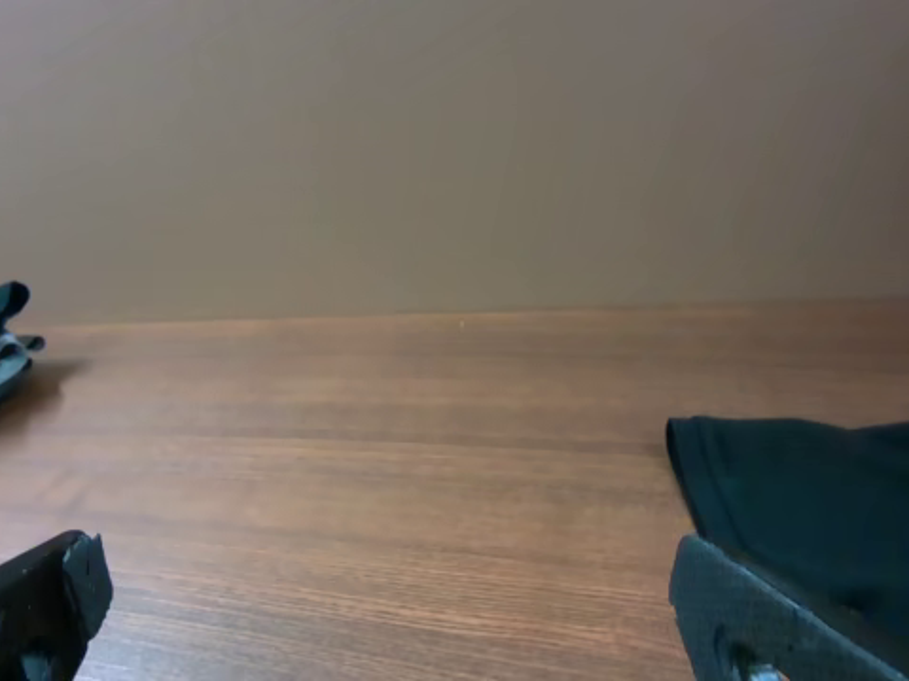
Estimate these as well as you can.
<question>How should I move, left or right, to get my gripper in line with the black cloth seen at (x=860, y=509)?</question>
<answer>Right.</answer>
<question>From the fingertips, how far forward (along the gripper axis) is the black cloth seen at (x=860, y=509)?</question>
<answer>179 mm.</answer>
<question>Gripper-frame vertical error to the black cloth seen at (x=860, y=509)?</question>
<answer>Down 140 mm.</answer>
